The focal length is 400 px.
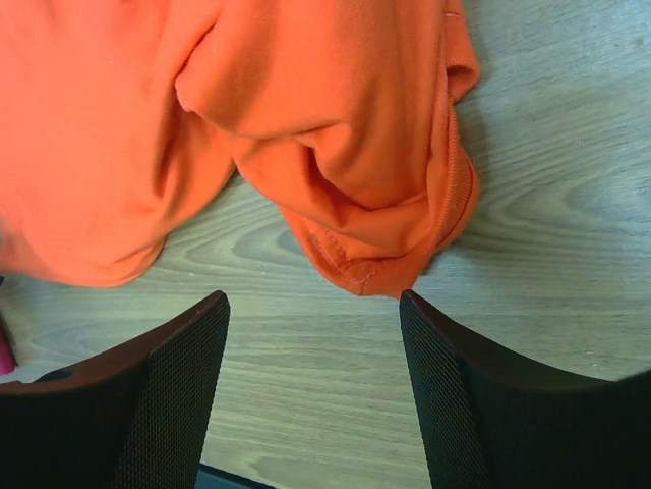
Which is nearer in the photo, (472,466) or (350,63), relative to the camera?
(472,466)

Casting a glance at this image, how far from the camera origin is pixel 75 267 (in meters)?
0.314

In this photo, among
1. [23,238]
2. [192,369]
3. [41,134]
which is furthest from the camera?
[23,238]

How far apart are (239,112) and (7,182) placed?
0.329 metres

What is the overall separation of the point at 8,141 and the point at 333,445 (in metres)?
0.354

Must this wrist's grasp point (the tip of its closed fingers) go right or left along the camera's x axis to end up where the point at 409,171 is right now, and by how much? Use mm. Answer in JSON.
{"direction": "right", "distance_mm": 36}

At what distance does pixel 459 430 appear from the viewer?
8.3cm

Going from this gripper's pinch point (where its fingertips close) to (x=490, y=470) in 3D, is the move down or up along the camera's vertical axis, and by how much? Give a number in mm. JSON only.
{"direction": "down", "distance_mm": 20}

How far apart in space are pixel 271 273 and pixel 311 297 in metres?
0.029

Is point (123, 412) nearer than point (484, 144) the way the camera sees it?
Yes

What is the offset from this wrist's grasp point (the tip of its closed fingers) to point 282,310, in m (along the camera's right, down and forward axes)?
(-0.021, 0.018, 0.086)

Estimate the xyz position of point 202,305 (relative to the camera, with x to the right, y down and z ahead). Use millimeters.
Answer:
(-40, 19, 128)

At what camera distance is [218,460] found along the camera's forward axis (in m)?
0.328

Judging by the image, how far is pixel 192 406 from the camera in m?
0.109

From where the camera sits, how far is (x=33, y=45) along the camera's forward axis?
27.6 centimetres

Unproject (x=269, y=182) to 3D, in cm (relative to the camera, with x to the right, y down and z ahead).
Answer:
(-2.6, -2.7, 17.2)

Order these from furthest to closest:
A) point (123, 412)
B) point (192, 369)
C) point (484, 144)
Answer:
point (484, 144)
point (192, 369)
point (123, 412)

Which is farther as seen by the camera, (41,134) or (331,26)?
(41,134)

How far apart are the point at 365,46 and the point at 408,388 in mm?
163

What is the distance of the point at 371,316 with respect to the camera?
0.204m

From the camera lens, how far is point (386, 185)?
0.488ft

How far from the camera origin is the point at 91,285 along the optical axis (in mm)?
320

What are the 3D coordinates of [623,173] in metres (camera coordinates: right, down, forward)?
(0.099, -0.025, 0.133)

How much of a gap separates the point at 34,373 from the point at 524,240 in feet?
1.900

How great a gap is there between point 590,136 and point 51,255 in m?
0.382

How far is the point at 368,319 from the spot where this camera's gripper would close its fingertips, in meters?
0.065

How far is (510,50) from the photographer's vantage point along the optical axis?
138mm
